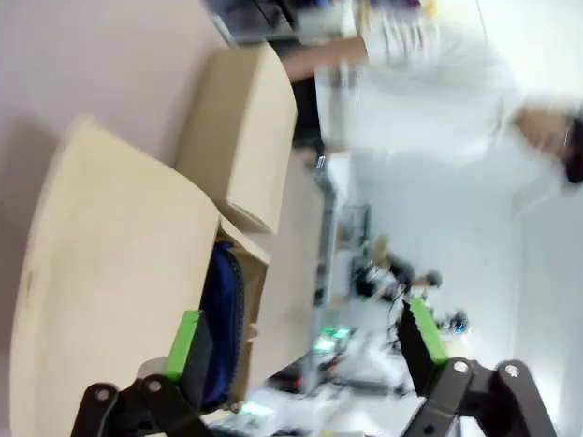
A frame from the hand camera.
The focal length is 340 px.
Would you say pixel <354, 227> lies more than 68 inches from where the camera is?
yep
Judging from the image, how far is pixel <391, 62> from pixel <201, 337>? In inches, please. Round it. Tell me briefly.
approx 29 inches
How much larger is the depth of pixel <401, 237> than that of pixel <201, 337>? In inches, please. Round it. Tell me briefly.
It's 135 inches farther away.
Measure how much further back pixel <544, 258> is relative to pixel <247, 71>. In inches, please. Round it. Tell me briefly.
Pixel <544, 258> is farther by 87 inches.
